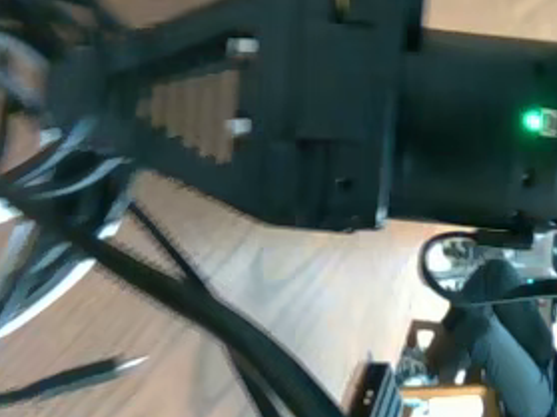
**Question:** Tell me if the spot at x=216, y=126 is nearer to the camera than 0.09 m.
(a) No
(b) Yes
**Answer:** a

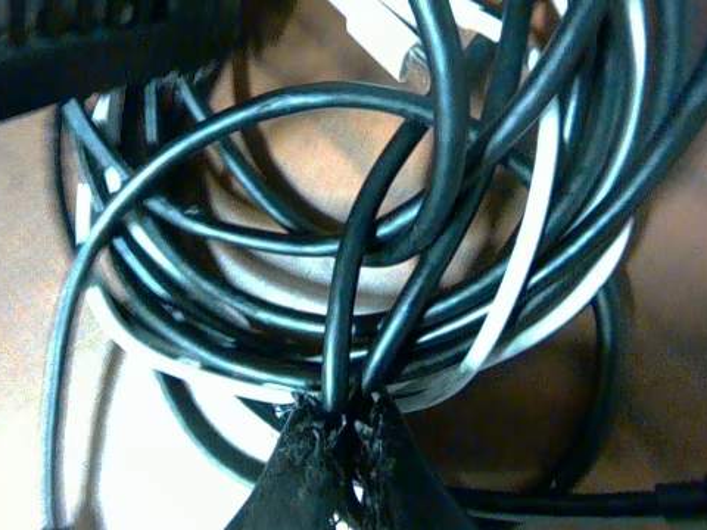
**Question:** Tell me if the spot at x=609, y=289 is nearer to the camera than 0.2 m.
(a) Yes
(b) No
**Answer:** a

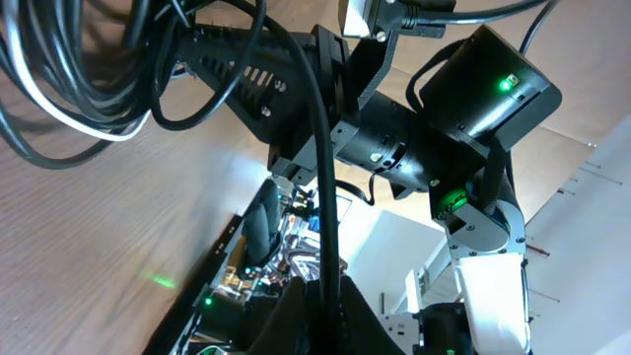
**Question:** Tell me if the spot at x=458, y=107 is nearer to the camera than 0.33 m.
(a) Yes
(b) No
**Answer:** a

